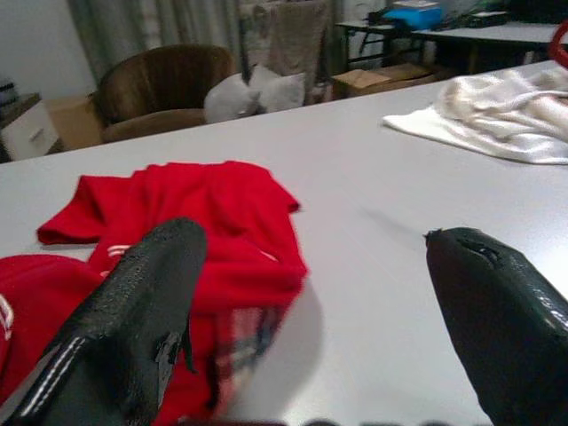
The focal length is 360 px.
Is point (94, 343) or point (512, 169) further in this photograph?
point (512, 169)

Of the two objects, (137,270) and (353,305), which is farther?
(353,305)

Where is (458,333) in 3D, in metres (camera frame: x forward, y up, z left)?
(0.086, -0.029, -0.041)

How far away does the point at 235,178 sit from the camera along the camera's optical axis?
0.421 metres

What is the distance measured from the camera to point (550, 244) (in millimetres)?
310

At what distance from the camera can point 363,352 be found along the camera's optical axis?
24.0cm

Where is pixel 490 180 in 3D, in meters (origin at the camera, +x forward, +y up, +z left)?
(0.415, 0.037, -0.234)

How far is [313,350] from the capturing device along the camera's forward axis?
24.6 cm

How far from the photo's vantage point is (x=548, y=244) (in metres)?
0.311

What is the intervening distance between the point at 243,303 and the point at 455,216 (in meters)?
0.251

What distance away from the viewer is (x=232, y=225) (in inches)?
13.12

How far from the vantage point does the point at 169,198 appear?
14.10 inches

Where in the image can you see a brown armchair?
[160,88]

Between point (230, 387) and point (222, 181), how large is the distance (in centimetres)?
25.1

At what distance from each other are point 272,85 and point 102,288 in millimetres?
1383

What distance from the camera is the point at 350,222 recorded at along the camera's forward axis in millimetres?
370

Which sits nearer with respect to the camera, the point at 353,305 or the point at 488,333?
the point at 488,333

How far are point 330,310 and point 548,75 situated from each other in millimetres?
535
